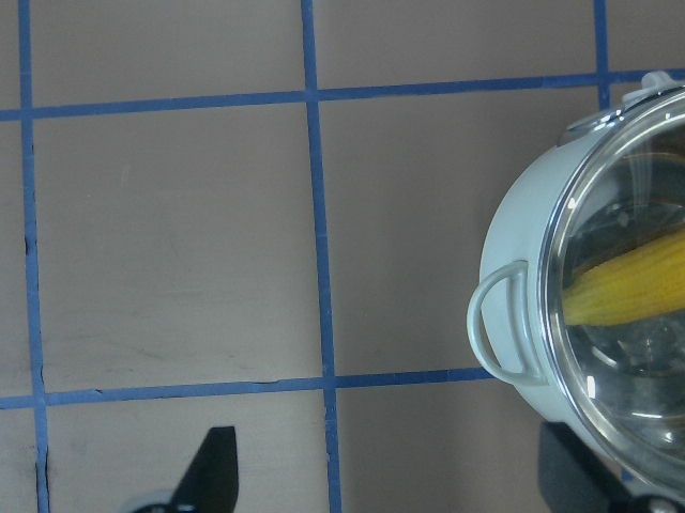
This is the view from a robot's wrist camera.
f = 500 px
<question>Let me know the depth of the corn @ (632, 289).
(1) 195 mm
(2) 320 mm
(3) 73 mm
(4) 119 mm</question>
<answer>(2) 320 mm</answer>
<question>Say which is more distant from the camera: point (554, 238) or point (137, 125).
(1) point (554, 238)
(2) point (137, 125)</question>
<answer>(2) point (137, 125)</answer>
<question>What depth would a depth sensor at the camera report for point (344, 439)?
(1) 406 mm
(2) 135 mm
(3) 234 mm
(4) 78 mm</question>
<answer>(1) 406 mm</answer>
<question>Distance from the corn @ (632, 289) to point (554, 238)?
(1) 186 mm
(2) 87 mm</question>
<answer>(2) 87 mm</answer>
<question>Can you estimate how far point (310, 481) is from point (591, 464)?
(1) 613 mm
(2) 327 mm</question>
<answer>(2) 327 mm</answer>
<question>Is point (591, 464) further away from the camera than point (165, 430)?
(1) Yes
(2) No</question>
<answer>(2) No</answer>
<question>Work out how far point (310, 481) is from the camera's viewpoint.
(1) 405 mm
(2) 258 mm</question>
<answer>(1) 405 mm</answer>
